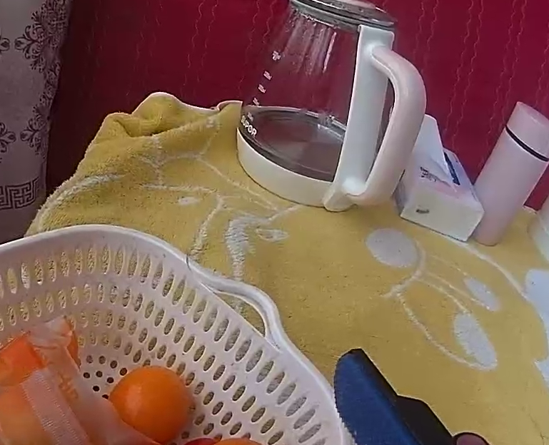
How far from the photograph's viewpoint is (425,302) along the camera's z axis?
342mm

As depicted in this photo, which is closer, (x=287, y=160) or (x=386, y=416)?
(x=386, y=416)

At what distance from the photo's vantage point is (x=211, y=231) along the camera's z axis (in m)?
0.32

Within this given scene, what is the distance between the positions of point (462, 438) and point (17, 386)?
14.7 centimetres

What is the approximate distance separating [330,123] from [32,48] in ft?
1.59

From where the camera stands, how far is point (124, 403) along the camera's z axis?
0.561 ft

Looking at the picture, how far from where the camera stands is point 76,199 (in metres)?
0.30

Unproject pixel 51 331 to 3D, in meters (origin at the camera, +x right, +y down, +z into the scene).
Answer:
(-0.094, 0.048, 0.167)

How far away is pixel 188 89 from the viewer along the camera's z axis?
80.1 cm

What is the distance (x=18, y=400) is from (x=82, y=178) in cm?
21.0

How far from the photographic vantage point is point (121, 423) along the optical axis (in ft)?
0.52

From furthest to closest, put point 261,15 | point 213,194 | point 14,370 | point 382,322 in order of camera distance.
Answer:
point 261,15, point 213,194, point 382,322, point 14,370

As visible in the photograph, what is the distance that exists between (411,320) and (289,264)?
0.348ft

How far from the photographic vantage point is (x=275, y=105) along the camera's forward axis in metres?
0.40

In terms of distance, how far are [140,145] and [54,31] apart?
1.751 ft

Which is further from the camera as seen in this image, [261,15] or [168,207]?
[261,15]

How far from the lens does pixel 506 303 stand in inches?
15.04

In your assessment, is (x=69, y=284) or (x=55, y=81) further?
(x=55, y=81)

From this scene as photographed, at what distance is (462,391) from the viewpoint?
285mm

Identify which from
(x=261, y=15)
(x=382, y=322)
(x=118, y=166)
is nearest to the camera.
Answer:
(x=382, y=322)

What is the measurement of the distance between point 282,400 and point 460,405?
0.557 ft

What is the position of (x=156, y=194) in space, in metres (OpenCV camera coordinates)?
(-0.097, -0.024, 0.354)

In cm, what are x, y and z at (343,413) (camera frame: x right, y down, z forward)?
(2.1, 5.1, 11.1)
